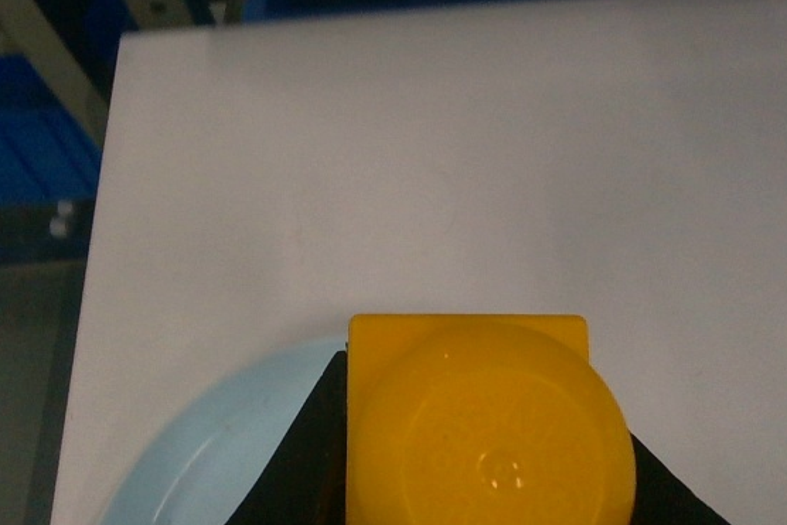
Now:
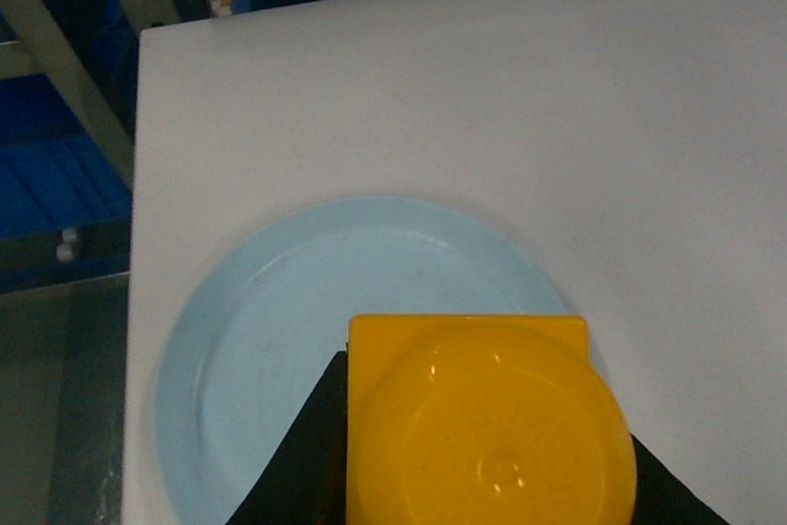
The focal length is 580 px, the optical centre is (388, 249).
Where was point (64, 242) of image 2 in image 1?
[59, 215]
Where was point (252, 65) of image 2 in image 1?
[254, 99]
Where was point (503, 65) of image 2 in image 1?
[573, 133]
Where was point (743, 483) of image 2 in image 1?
out of view
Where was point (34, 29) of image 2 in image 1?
[8, 5]
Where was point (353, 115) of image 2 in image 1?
[374, 186]
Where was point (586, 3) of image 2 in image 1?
[688, 52]
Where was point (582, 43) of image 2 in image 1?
[679, 110]
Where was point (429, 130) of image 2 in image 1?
[470, 221]
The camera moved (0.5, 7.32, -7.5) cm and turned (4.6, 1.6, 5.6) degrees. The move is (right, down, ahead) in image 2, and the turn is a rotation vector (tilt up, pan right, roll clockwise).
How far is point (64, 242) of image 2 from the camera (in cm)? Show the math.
Match in image 1: (59, 215)
Lens distortion: small
Without the rotation = (59, 215) rotated by (-4.6, -1.6, -5.6) degrees = (38, 295)
Disparity in y = 295 - 242 = 53 px
Pixels from centre = 295 - 249 = 46 px
Depth = (focal length × move down - pixels from centre × move ahead) / disparity = (580 × 7.32 - 46 × (-7.5)) / 53 = (4245.6 - (-345)) / 53 = 4590.6 / 53 = 86.6 cm
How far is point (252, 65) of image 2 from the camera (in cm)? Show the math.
Match in image 1: (254, 99)
Lens distortion: small
Without the rotation = (254, 99) rotated by (-4.6, -1.6, -5.6) degrees = (228, 161)
Disparity in y = 161 - 65 = 96 px
Pixels from centre = 161 - 249 = -88 px
Depth = (focal length × move down - pixels from centre × move ahead) / disparity = (580 × 7.32 - (-88) × (-7.5)) / 96 = (4245.6 - 660) / 96 = 3585.6 / 96 = 37.4 cm
